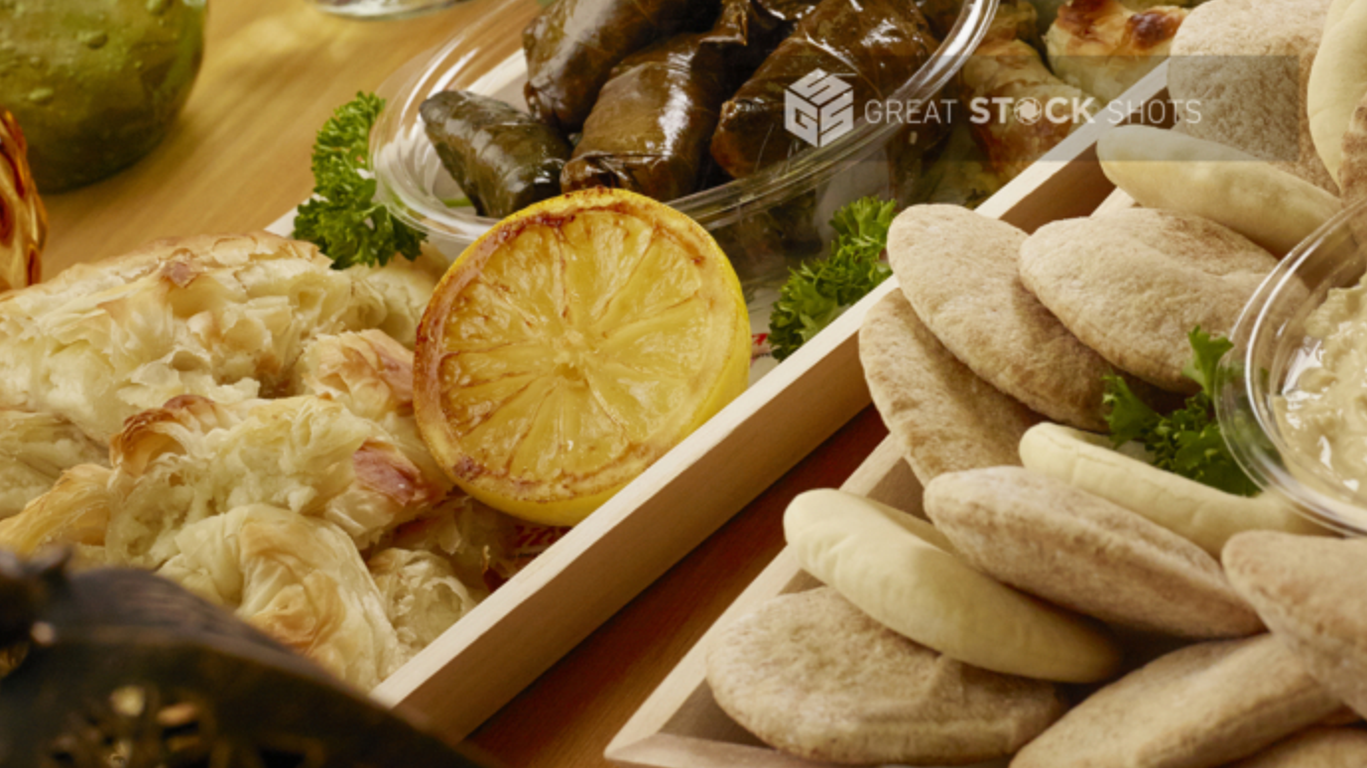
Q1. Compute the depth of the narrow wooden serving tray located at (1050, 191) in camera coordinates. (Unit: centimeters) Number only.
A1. 56.5

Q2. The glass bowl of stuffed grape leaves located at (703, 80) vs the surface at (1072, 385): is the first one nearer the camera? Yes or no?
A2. No

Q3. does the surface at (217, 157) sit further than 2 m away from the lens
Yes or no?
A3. No

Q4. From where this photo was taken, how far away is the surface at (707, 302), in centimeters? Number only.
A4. 54.4

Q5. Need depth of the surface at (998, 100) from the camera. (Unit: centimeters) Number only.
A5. 62.1

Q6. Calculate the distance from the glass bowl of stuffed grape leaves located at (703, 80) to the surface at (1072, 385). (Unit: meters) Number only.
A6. 0.184

